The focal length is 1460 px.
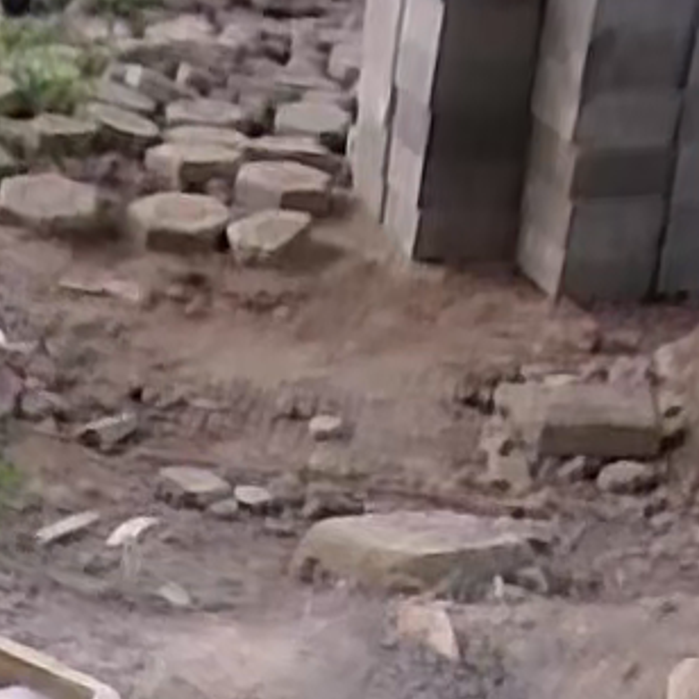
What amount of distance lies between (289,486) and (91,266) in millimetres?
768

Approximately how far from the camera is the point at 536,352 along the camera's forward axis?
8.194 feet

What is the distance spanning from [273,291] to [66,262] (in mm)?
378

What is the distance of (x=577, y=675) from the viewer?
1196mm

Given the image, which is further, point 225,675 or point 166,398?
point 166,398

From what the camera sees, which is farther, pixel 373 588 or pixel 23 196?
pixel 23 196

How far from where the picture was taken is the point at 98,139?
290.4cm

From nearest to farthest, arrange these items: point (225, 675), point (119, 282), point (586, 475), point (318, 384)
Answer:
1. point (225, 675)
2. point (586, 475)
3. point (318, 384)
4. point (119, 282)

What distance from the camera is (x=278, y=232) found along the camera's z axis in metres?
2.724

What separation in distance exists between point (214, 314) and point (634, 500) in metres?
0.855

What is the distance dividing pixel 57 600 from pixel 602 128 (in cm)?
158.4

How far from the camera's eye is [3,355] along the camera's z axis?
2182 millimetres

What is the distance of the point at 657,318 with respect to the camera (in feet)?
8.428

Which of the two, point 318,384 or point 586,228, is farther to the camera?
point 586,228

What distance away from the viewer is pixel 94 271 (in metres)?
2.511

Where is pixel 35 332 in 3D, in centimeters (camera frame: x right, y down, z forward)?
(-51.1, -2.9, 235.6)

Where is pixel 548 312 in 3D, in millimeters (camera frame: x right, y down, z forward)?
(349, -63, 2654)

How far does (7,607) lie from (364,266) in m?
1.740

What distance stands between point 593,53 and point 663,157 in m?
0.304

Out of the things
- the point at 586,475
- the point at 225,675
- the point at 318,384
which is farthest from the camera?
the point at 318,384

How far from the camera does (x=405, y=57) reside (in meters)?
2.894

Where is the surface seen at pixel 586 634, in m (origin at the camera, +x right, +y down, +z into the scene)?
(0.205, 0.247, 1.267)
